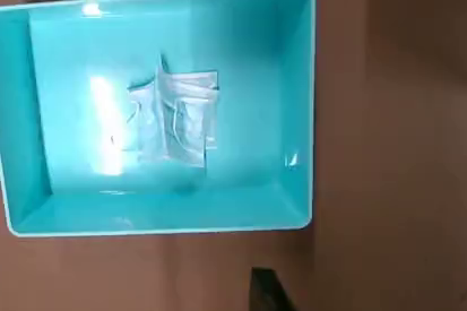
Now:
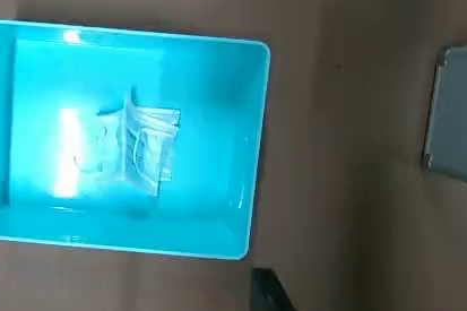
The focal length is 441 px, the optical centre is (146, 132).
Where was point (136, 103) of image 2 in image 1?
[168, 71]
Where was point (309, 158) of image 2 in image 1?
[369, 105]
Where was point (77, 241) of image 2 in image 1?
[125, 227]
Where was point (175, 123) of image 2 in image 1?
[214, 87]
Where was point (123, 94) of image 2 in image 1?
[154, 63]
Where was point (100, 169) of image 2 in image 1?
[140, 147]
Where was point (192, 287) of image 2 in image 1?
[254, 257]
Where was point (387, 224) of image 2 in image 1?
[466, 166]
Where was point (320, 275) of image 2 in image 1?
[393, 229]
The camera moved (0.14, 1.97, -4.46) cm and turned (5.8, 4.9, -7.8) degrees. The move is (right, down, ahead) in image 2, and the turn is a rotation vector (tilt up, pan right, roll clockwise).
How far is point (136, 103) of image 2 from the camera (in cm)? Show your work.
In image 1: (168, 71)
Lens distortion: small
Without the rotation = (168, 71) rotated by (-5.8, -4.9, 7.8) degrees = (135, 117)
Parallax in y = 117 − 103 = 14 px
Pixels from centre = 117 − 132 = -15 px
Depth = (focal length × move down − pixels from centre × move ahead) / parallax = (441 × 1.97 − (-15) × (-4.46)) / 14 = (868.77 − 66.9) / 14 = 801.87 / 14 = 57.3 cm
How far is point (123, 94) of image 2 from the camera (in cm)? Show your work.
In image 1: (154, 63)
Lens distortion: small
Without the rotation = (154, 63) rotated by (-5.8, -4.9, 7.8) degrees = (123, 107)
Parallax in y = 107 − 94 = 13 px
Pixels from centre = 107 − 132 = -25 px
Depth = (focal length × move down − pixels from centre × move ahead) / parallax = (441 × 1.97 − (-25) × (-4.46)) / 13 = (868.77 − 111.5) / 13 = 757.27 / 13 = 58.3 cm
